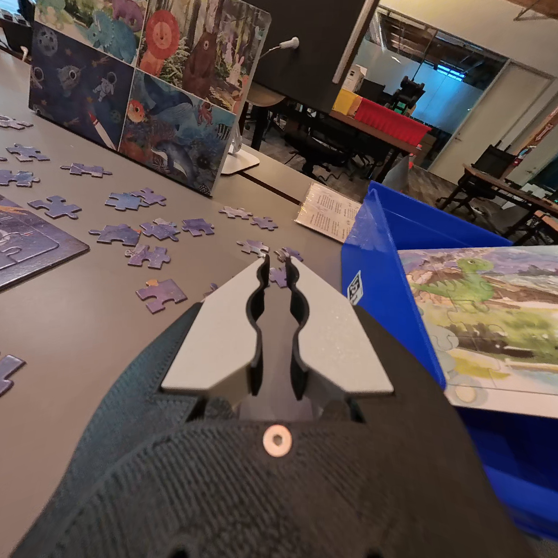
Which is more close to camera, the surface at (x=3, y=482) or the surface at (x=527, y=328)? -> The surface at (x=3, y=482), I think.
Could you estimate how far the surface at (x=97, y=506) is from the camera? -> That's 4.1 centimeters.
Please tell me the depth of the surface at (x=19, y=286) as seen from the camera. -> Somewhere near 17.0 centimeters.
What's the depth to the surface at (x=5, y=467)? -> It's about 11.0 centimeters away.
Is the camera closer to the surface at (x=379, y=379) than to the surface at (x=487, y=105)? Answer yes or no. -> yes
